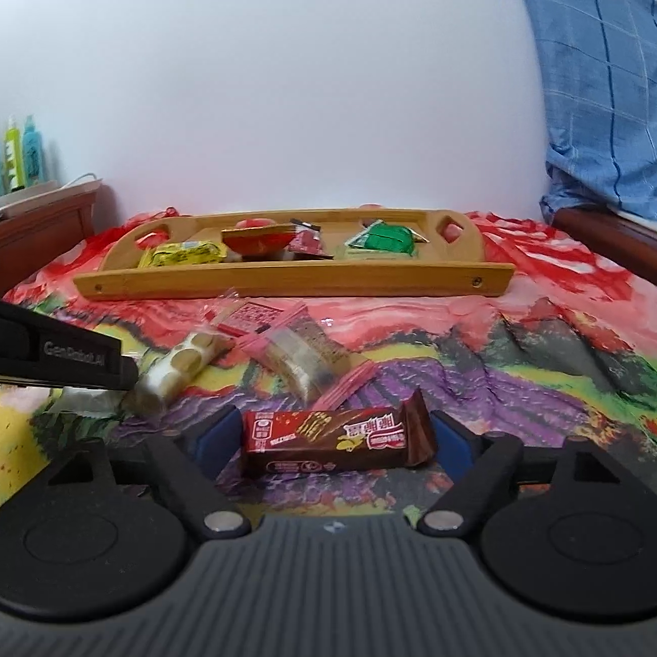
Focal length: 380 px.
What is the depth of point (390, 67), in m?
0.595
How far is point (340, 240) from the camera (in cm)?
40.9
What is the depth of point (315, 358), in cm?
18.7
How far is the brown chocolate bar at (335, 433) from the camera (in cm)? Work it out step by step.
Physical size ≈ 2.4 cm
Opposite edges: (333, 410), (341, 472)
Size in the image = √((341 − 333)² + (472 − 410)²) = 63 px
Distance from the camera = focal length × physical size / size in the image = 380 × 2.4 / 63 = 14.5 cm
